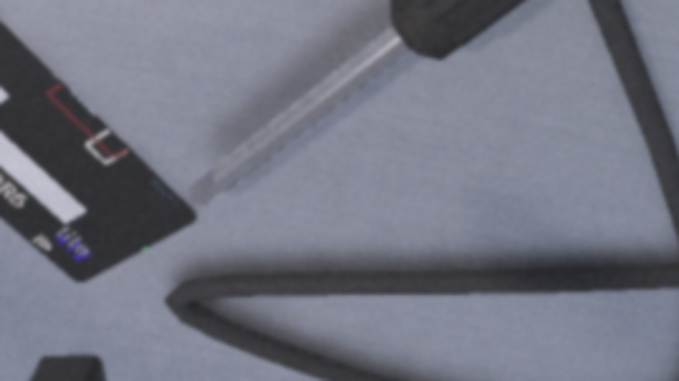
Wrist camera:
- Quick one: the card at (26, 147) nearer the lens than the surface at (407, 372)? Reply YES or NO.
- YES.
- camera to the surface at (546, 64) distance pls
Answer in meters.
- 0.217 m.
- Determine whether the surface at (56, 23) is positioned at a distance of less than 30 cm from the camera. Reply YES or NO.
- YES.
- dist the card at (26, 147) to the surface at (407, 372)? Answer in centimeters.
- About 14.1 cm apart.
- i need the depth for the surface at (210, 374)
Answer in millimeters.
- It's roughly 308 mm from the lens.
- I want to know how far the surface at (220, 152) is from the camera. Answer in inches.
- It's about 9.7 in away.
